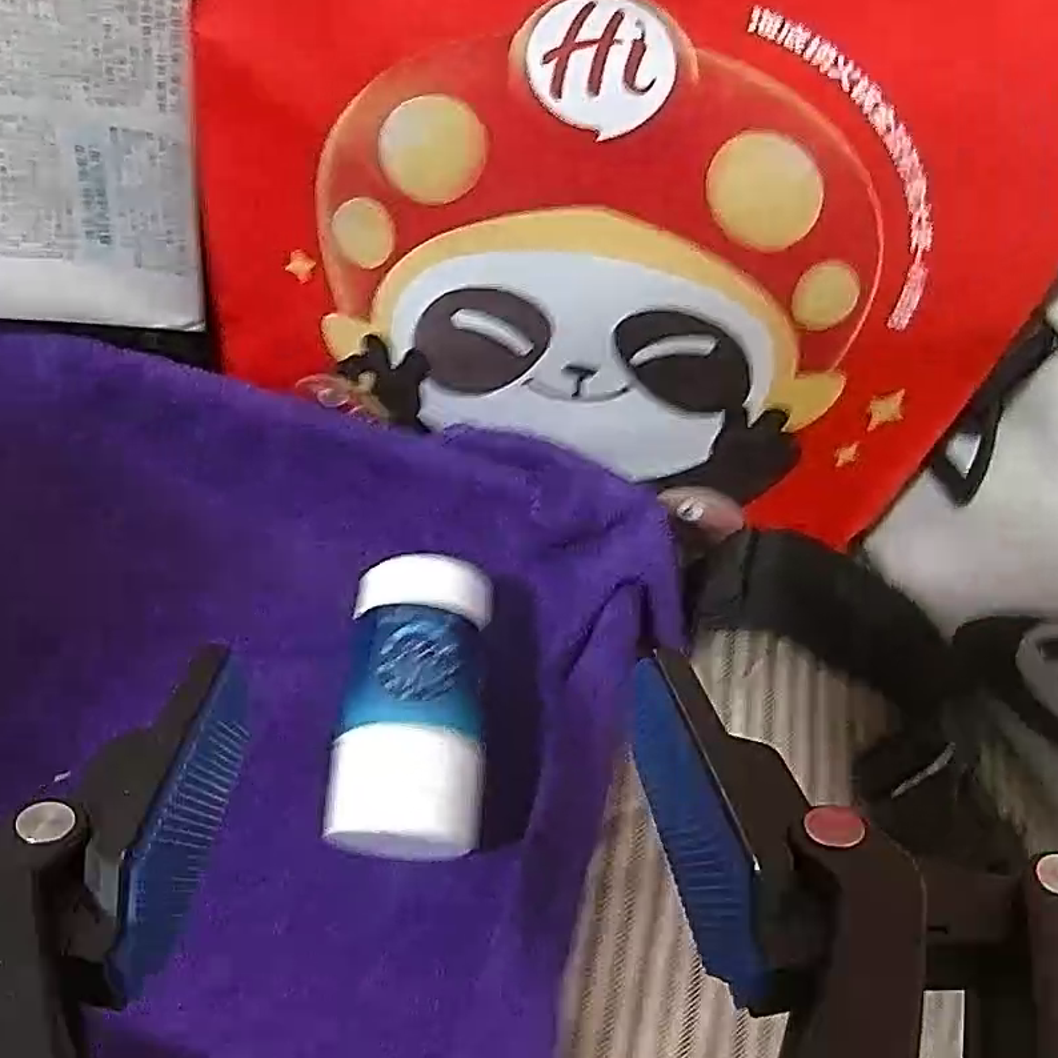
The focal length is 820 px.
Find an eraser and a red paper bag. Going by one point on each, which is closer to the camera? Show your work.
Eraser: at (411, 706), depth ≈ 19.1 cm
Red paper bag: at (688, 13), depth ≈ 14.9 cm
Compare the depths: 14.9 < 19.1
Closer: red paper bag
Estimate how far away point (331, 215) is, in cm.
21.0
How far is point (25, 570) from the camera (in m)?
0.24
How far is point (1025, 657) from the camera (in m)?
0.20
